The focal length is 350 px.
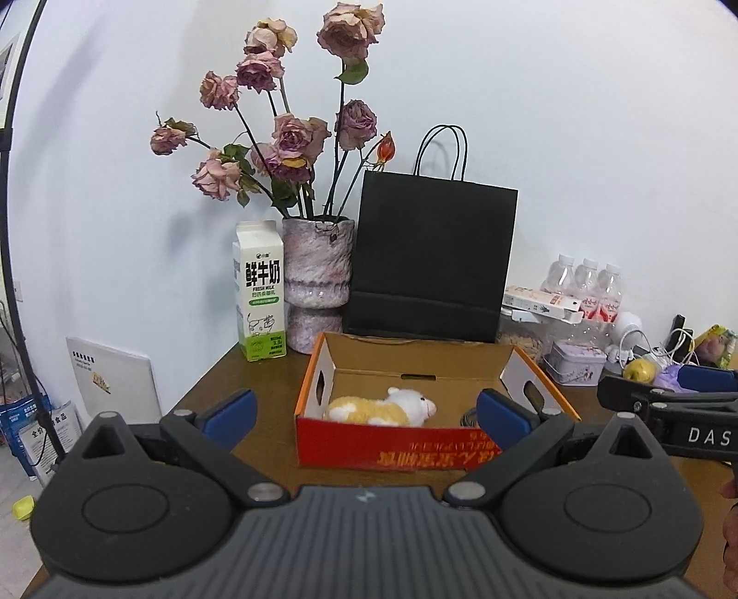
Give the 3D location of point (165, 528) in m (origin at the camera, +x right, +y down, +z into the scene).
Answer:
(-0.035, 0.038, 0.042)

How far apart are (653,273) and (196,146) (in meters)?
1.061

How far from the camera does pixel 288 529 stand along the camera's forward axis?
48mm

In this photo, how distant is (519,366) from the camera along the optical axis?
0.507m

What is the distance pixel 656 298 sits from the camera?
23.71 inches

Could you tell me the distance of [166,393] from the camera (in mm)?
826

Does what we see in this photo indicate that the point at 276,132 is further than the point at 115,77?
No

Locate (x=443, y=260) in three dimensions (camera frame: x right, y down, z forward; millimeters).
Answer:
(120, -74, 534)

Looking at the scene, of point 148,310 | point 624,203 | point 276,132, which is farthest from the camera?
point 148,310

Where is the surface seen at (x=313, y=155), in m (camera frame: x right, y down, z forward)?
(-0.073, -0.207, 0.434)

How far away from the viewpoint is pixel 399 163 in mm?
595

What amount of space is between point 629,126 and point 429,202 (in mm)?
519

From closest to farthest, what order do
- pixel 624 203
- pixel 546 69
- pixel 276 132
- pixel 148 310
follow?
pixel 276 132 → pixel 546 69 → pixel 624 203 → pixel 148 310

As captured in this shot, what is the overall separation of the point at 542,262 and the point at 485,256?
0.193m

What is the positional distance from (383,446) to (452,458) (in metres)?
0.079

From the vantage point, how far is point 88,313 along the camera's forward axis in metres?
0.781

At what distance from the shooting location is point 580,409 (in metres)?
0.470

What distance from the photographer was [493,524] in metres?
0.050

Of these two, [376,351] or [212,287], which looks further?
[212,287]

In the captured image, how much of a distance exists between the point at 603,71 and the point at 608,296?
1.622ft

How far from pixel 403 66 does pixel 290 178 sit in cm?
33.6

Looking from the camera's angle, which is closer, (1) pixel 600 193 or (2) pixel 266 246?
(2) pixel 266 246

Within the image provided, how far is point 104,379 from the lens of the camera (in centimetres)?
83.4
